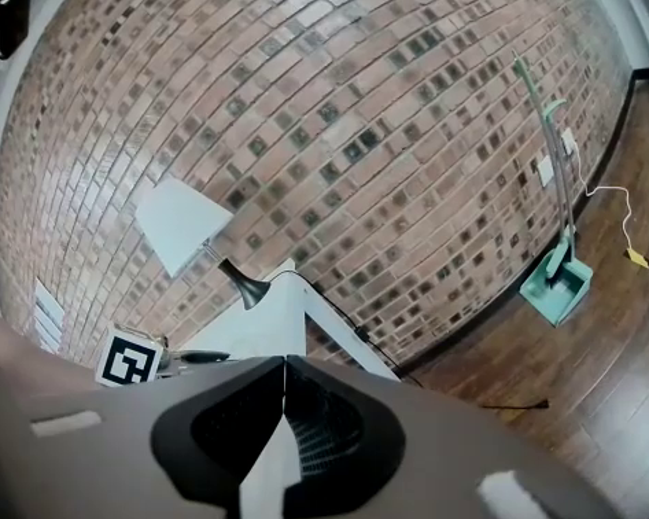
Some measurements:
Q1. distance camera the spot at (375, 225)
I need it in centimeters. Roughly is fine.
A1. 59

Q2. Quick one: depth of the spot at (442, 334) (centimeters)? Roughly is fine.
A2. 79

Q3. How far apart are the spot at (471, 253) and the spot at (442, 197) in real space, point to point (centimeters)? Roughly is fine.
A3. 24

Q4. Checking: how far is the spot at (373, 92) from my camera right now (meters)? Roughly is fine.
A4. 0.46

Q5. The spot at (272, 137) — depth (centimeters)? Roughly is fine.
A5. 47

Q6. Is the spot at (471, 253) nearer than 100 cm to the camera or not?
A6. Yes.

